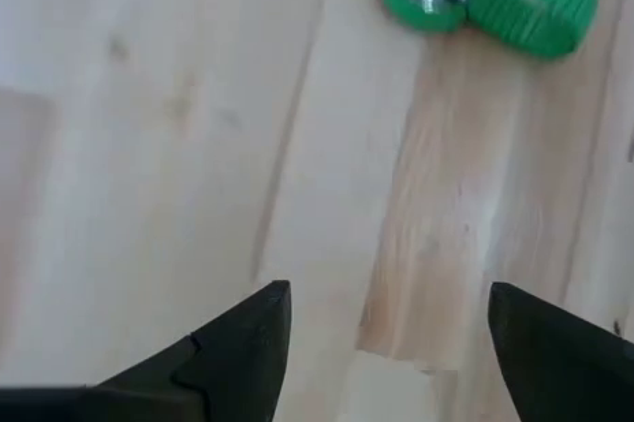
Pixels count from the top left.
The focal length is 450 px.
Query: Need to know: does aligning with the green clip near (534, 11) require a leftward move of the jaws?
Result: no
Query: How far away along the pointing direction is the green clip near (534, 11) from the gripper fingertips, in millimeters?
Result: 76 millimeters
